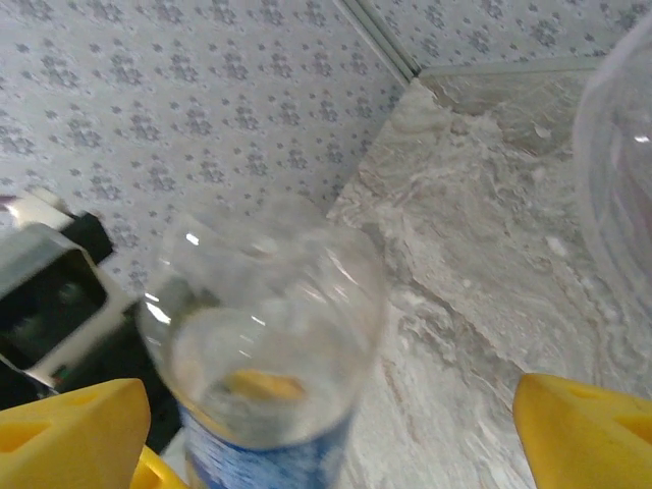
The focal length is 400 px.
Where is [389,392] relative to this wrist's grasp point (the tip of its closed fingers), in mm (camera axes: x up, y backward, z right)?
(-160, -431, 81)

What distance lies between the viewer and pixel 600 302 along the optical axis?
40.4cm

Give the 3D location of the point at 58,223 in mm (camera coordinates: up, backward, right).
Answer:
(8, -156, -106)

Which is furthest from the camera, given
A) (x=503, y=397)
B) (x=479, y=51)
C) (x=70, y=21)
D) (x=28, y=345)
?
(x=479, y=51)

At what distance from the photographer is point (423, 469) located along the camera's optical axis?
45.0cm

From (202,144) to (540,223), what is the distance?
21.41 inches

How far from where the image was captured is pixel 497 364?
44.6 cm

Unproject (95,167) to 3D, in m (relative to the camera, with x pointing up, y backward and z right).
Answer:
(0.121, -0.618, -0.363)

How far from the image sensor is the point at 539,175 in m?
0.517

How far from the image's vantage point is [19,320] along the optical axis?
0.140 metres

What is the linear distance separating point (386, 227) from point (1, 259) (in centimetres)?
57.4

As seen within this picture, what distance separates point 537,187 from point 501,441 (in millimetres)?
309

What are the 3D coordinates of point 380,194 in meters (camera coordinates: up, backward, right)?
(0.092, -0.722, 0.096)

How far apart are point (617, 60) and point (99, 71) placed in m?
0.644

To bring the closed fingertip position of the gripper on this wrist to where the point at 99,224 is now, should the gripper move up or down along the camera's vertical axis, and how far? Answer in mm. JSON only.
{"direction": "up", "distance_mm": 44}

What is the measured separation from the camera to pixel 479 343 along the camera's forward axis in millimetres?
471

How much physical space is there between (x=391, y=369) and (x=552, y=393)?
48.2 cm

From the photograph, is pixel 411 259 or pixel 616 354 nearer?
pixel 616 354

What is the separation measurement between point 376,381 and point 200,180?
0.453 m

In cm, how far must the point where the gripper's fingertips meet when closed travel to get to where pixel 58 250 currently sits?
11.5

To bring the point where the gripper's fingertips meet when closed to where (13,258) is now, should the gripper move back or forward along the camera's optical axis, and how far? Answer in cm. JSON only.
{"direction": "forward", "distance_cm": 4.4}

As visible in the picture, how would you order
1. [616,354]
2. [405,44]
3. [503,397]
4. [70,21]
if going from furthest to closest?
[405,44] → [70,21] → [503,397] → [616,354]

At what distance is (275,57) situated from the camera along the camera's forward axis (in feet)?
2.337

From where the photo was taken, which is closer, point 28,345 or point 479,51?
point 28,345

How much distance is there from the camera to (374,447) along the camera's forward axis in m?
0.503

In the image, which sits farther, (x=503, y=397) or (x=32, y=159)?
(x=32, y=159)

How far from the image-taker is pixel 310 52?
744 mm
